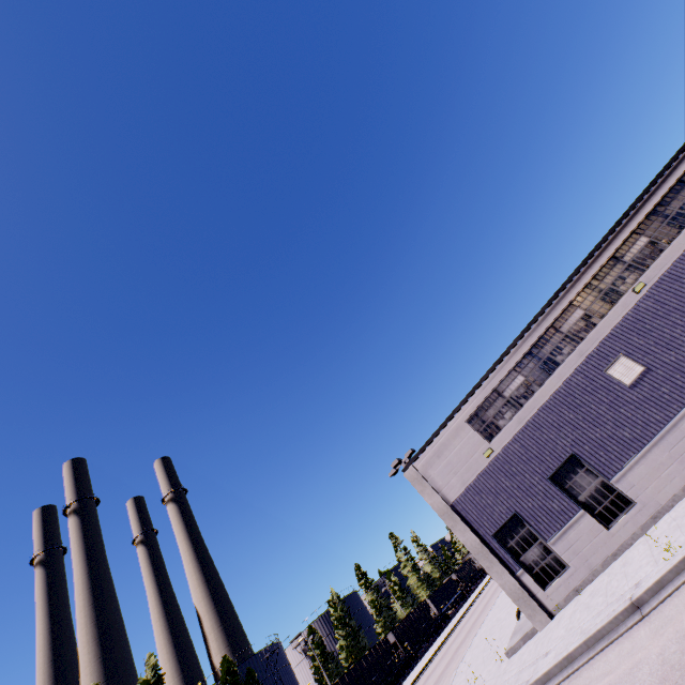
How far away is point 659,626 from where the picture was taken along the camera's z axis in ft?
25.5

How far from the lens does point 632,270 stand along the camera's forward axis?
581 inches

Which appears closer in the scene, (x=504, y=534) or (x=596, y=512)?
(x=596, y=512)

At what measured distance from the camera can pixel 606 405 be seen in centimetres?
1399

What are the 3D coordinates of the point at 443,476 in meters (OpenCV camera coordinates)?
(4.96, 6.59, 16.81)

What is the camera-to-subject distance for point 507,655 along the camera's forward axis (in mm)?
13758

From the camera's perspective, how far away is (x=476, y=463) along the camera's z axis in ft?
52.9

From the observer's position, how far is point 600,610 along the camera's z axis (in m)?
10.2

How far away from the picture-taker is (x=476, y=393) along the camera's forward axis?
666 inches

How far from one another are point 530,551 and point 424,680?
24695 mm

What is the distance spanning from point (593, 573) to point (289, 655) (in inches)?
2675

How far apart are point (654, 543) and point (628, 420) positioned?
438 cm

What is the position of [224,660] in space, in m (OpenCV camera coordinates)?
(-14.55, 39.16, 42.12)

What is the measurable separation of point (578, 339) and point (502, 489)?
24.5 feet

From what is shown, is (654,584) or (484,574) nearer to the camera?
(654,584)

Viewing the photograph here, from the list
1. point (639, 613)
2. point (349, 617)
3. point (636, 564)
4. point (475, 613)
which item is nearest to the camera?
point (639, 613)

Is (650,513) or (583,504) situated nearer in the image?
(650,513)

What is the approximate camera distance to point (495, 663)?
14922 millimetres

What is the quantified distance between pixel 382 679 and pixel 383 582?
4239 cm

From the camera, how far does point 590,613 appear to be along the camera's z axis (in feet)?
35.0

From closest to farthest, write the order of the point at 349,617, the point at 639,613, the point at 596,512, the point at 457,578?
1. the point at 639,613
2. the point at 596,512
3. the point at 349,617
4. the point at 457,578

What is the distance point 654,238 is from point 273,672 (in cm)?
6372

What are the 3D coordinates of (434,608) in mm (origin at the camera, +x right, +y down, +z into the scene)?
(14436, 41959, 54031)
